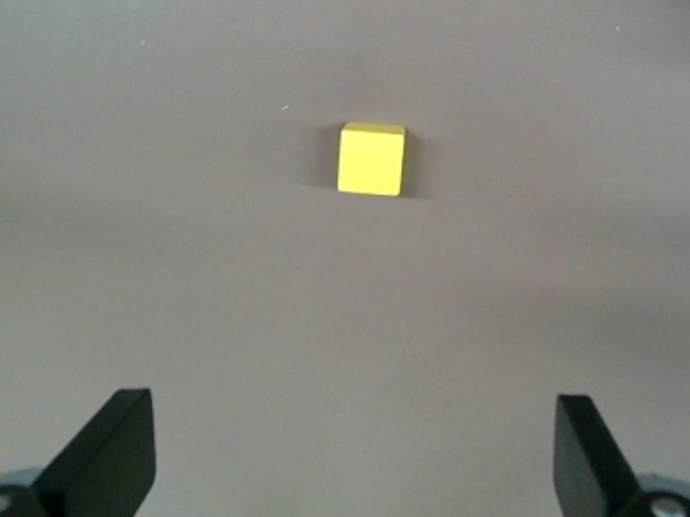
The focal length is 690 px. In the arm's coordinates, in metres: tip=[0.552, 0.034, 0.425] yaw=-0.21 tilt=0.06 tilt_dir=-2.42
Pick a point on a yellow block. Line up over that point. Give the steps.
Yellow block: pixel (372, 149)
Spot straight below the gripper: (407, 148)
Error right in the picture ≈ -0.027 m
Error up in the picture ≈ 0.007 m
Picture right, in the arm's axes = (cos(yaw), sin(yaw)) = (cos(-0.21), sin(-0.21)) = (0.978, -0.208)
Picture up, in the arm's axes = (-sin(yaw), cos(yaw)) = (0.208, 0.978)
Move = error right × picture right + error up × picture up = -0.027 × (0.978, -0.208) + 0.007 × (0.208, 0.978) = (-0.025, 0.012) m
New position = tip + move = (0.552, 0.034) + (-0.025, 0.012) = (0.527, 0.046) m
Length of the move = √((-0.025)² + 0.012²) = 0.028 m
Lined up to begin with (within 0.02 m)? 0.028 ≥ 0.02, so no
